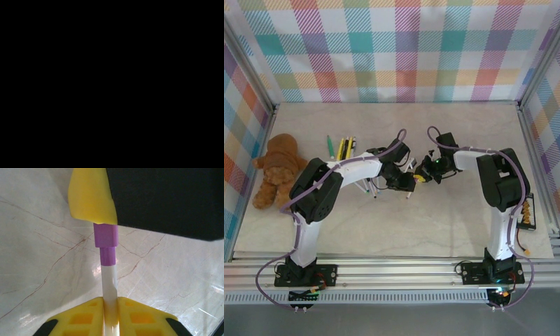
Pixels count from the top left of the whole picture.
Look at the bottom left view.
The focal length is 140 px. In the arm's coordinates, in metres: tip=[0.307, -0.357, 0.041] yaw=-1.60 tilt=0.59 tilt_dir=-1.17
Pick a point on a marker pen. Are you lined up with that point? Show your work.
Marker pen: at (109, 280)
Spot straight below the gripper: (111, 304)
Gap right in the image ≈ -0.004 m
Gap up in the image ≈ 0.020 m
Image right, in the arm's axes = (cos(yaw), sin(yaw)) = (cos(-1.60), sin(-1.60)) = (-0.029, -1.000)
Image up, in the arm's axes = (-sin(yaw), cos(yaw)) = (1.000, -0.029)
Move = gap right · image right + gap up · image up = -0.004 · (-0.029, -1.000) + 0.020 · (1.000, -0.029) = (0.020, 0.003) m
Target = tip + move = (0.307, -0.357) + (0.020, 0.003) = (0.327, -0.354) m
Length of the move = √(0.020² + 0.003²) = 0.02022 m
Lined up (within 0.02 m)? 0.02022 ≥ 0.02, so no
